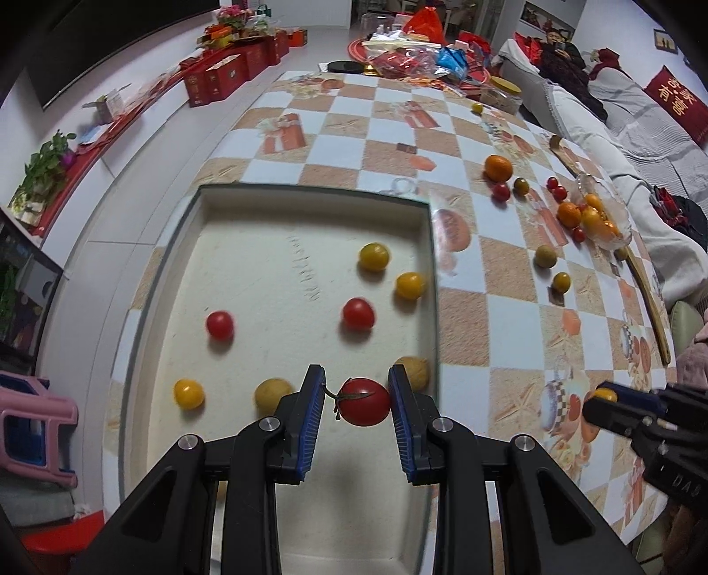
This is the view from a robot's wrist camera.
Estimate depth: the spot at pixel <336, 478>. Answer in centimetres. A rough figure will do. It's roughly 16 cm from the lens.
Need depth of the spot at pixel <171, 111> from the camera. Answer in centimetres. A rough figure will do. Its depth is about 115 cm.
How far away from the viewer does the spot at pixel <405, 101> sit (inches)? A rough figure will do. I'd say 14 in.
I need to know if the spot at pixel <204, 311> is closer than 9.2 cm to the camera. Nope
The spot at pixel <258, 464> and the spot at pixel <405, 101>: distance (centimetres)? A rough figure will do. It comes to 50 cm.
